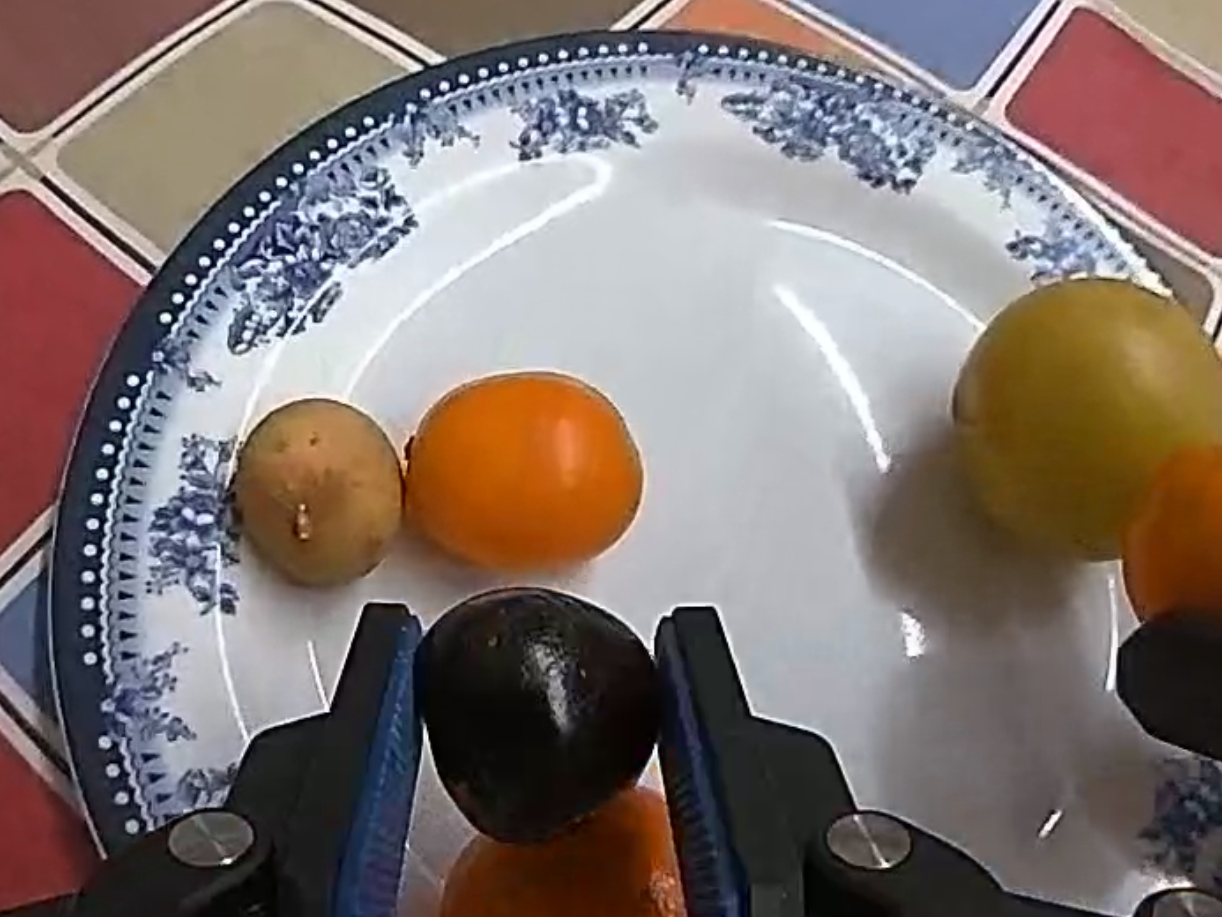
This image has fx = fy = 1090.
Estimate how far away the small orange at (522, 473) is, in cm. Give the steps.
Physical size ≈ 3.5 cm
Opposite edges: (406, 473), (644, 473)
Size in the image = 644 - 406 = 238 px
Depth = focal length * physical size / size in the image = 1090 * 3.5 / 238 = 16.0 cm
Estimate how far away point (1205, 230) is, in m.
0.226
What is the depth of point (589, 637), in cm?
11.2
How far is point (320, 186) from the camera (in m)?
0.195
